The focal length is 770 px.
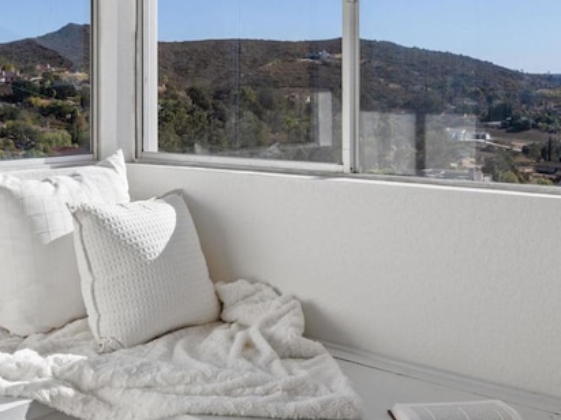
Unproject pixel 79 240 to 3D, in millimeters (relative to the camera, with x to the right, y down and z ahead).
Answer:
(-583, 89, 2190)

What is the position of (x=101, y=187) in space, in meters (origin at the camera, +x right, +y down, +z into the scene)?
(-0.59, -0.07, 2.50)

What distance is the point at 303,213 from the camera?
234 cm

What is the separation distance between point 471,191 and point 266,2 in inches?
37.7

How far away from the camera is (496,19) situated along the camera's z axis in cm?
207

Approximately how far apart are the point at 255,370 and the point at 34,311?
0.72 metres

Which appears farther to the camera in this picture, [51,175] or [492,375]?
[51,175]

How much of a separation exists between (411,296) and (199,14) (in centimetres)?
126

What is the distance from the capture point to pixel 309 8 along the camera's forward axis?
7.95 feet

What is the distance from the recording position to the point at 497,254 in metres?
2.02

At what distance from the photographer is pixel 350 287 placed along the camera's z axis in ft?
7.46

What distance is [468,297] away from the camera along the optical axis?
2065 mm

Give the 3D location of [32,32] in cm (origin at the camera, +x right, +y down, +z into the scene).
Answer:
(-86, -62, 260)

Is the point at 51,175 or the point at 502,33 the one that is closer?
the point at 502,33

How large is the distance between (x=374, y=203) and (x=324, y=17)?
0.63 m

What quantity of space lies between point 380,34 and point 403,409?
3.57ft

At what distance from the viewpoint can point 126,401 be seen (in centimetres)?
186

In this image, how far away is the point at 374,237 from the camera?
221 centimetres

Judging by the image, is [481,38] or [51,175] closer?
[481,38]

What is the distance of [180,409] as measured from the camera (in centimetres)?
179

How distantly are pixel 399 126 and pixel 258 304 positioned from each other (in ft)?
2.25
